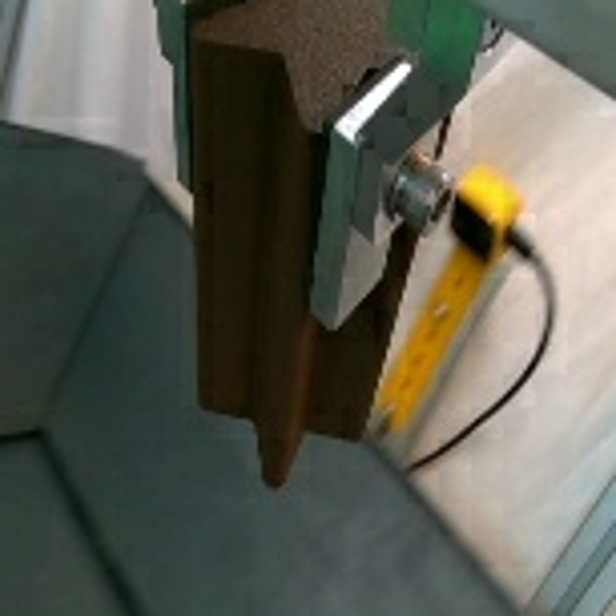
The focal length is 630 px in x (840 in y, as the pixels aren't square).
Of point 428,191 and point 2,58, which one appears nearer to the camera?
point 428,191

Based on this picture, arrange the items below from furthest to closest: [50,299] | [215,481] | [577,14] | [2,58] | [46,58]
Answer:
[2,58] → [46,58] → [50,299] → [215,481] → [577,14]

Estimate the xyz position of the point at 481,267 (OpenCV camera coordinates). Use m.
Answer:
(0.134, -0.023, 0.515)

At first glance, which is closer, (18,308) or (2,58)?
(18,308)

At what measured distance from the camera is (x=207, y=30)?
12.9 cm

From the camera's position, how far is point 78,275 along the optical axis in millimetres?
578

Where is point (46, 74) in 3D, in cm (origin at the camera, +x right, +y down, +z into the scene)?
(-37.9, -25.5, 88.7)

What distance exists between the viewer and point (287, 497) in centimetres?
49.5

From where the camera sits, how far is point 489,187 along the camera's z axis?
49.0 cm

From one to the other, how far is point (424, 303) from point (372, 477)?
0.12 m

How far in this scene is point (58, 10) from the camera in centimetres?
87.2

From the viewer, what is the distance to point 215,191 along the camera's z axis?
140mm

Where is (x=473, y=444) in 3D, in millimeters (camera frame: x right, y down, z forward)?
(142, 90, 563)

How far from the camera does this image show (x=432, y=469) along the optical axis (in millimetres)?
583

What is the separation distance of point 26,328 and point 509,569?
44.1 centimetres

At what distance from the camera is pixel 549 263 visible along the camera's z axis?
528mm

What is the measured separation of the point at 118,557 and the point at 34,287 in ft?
0.65

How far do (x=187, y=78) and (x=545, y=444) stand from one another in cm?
46.9

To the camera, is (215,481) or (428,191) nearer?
(428,191)

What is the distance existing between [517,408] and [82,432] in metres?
0.37

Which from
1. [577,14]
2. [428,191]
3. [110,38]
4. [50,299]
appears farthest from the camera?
[110,38]

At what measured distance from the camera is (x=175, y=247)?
2.028 ft

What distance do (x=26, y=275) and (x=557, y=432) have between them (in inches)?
18.00
